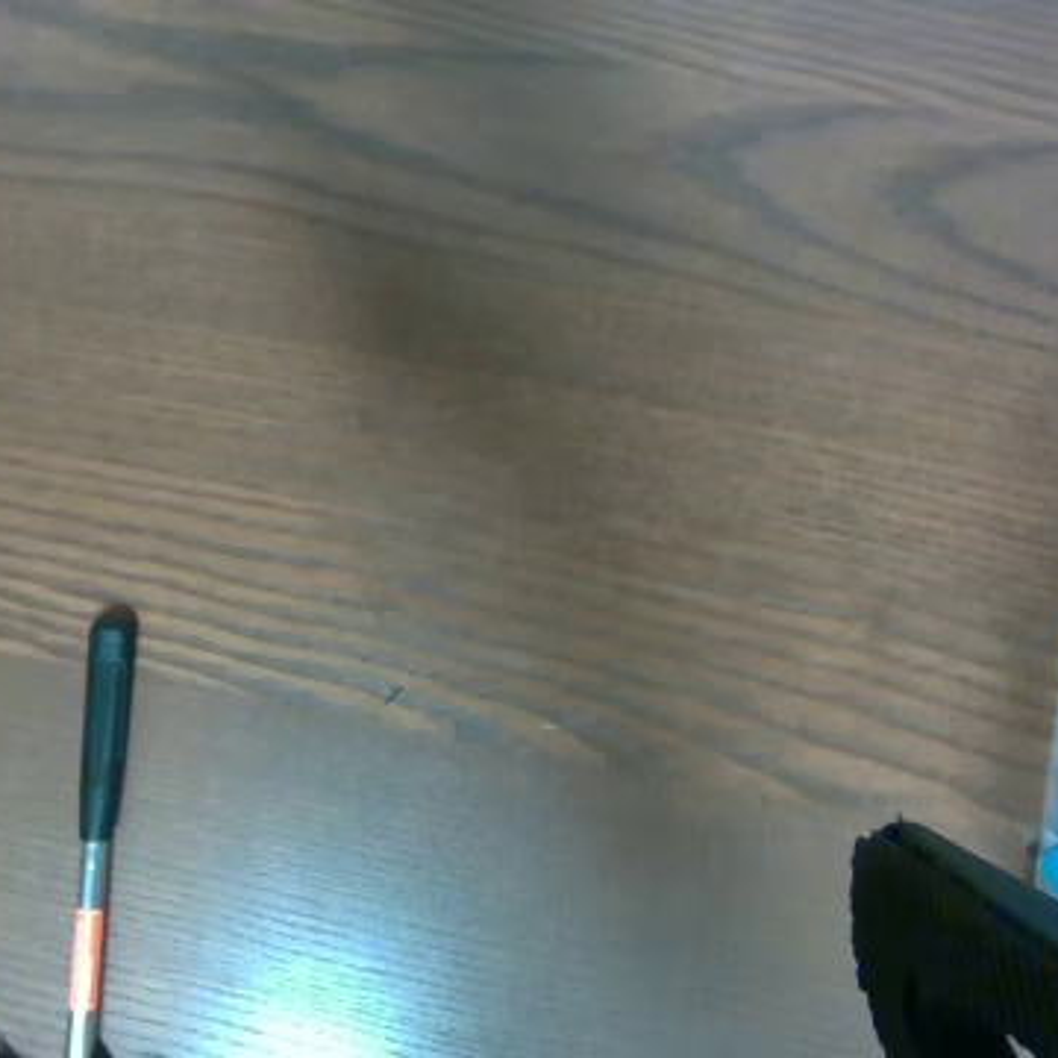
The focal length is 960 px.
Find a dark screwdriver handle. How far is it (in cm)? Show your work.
Location: (113, 630)
Edge pixels: (99, 840), (114, 605)
Size in pixels = sqrt((114 - 99)^2 + (840 - 605)^2) = 235 px
True size ≈ 8.9 cm
Depth = focal length * true size / size in pixels = 960 * 8.9 / 235 = 36.4 cm
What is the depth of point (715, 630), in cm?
37.2
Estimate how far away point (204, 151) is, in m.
0.407
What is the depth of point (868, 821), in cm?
36.0
